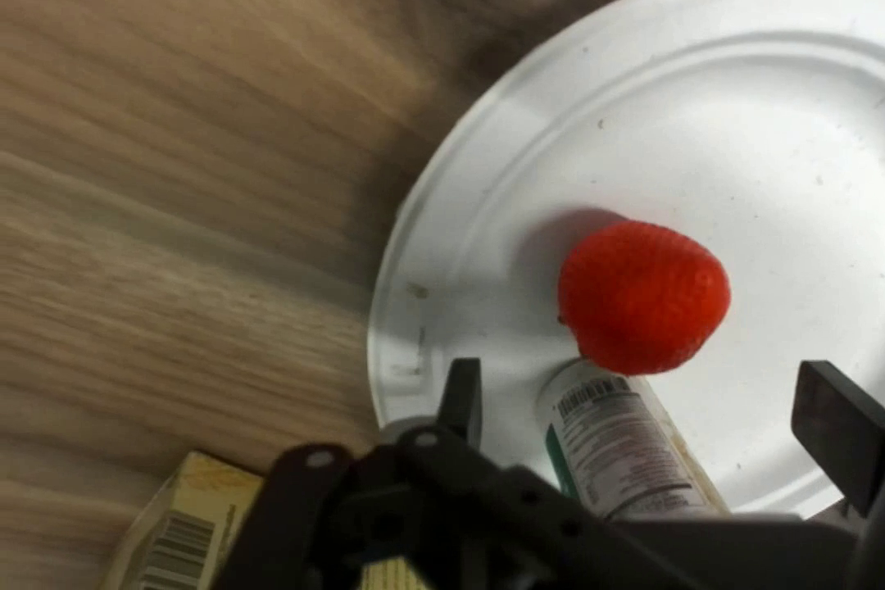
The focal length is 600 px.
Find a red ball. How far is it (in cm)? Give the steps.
Pixel: (643, 298)
Edges: (570, 252), (705, 342)
Apparent span = √((705 − 570)² + (342 − 252)²) = 162 px
True span ≈ 4.3 cm
Depth = focal length × true span / apparent span = 600 × 4.3 / 162 = 15.9 cm
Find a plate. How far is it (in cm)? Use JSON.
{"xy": [819, 165], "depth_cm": 18.5}
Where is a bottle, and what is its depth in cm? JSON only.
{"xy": [627, 451], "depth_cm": 16.7}
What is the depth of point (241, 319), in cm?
17.4
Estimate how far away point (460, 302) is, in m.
0.181
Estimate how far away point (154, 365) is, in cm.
17.5
